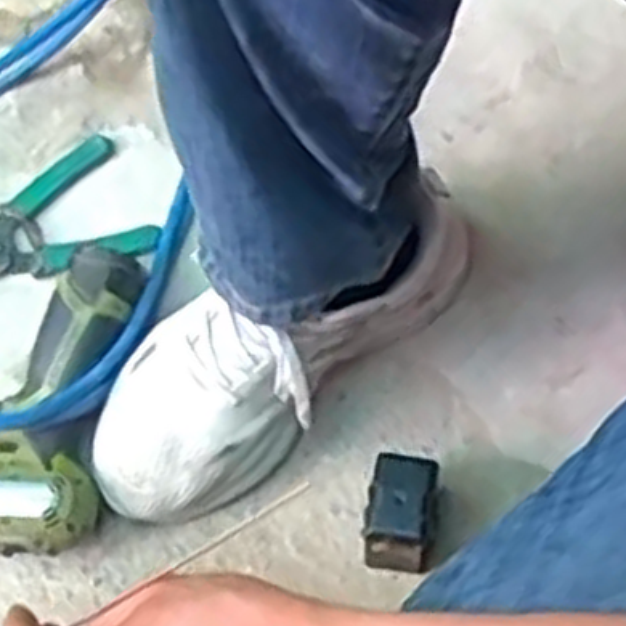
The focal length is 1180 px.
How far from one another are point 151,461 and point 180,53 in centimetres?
28.6

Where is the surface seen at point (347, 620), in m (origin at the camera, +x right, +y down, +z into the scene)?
(0.013, 0.116, 0.447)

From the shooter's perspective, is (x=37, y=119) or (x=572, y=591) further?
(x=37, y=119)

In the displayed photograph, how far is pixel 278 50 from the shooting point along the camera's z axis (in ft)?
1.61

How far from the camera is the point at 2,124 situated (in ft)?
2.73

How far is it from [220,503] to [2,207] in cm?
25.3

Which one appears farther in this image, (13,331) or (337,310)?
(13,331)

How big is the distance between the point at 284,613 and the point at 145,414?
0.28 metres

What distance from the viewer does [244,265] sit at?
0.60m

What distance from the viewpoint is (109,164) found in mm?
816

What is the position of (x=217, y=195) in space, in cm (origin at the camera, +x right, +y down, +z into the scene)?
(-4.5, -5.6, 56.3)

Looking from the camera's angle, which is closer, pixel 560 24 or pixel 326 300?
pixel 326 300

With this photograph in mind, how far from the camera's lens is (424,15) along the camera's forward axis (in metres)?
0.47

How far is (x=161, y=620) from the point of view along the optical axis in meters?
0.47

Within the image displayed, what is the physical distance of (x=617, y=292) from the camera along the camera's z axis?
0.79 m

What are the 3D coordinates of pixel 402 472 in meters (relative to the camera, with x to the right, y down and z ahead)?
(0.052, 0.093, 0.687)

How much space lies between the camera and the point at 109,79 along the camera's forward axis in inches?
34.05

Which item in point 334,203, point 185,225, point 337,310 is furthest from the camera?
point 185,225

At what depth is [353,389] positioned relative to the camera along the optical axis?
76.8 cm

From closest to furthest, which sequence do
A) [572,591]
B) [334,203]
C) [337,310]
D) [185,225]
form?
[572,591]
[334,203]
[337,310]
[185,225]

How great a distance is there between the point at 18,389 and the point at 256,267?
222 millimetres

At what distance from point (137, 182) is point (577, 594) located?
1.548 ft
